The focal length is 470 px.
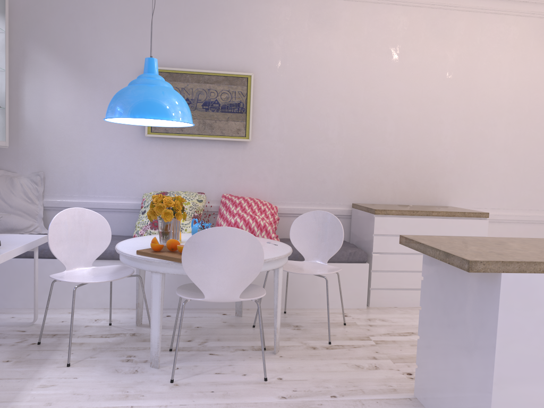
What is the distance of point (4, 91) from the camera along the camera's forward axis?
13.1 ft

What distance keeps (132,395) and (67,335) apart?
39.7 inches

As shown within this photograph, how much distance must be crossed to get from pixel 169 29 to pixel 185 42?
7.2 inches

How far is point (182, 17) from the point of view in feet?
14.2

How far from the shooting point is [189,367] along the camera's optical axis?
269cm

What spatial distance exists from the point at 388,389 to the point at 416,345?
75cm

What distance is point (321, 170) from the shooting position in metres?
4.60

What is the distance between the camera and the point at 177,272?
8.46 ft

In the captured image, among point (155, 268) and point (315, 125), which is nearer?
point (155, 268)

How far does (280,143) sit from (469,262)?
117 inches

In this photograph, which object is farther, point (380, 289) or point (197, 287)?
point (380, 289)

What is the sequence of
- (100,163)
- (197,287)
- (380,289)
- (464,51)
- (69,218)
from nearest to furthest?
(197,287)
(69,218)
(380,289)
(100,163)
(464,51)

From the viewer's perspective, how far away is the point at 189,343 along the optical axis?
3054mm

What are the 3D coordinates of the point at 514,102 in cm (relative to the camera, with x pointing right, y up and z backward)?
(247, 103, -480)

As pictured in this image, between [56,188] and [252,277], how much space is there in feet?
8.60

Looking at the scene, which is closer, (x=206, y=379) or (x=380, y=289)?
(x=206, y=379)

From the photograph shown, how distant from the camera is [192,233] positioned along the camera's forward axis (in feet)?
10.6

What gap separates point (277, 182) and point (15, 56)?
8.53ft

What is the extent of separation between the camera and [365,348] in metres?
3.09

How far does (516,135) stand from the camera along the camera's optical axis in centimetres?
484

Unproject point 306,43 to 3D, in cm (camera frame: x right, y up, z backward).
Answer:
(33, 153, -449)

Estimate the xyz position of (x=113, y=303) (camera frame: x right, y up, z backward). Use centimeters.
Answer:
(-125, -78, -372)

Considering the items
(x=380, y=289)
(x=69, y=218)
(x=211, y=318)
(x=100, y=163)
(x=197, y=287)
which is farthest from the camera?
(x=100, y=163)
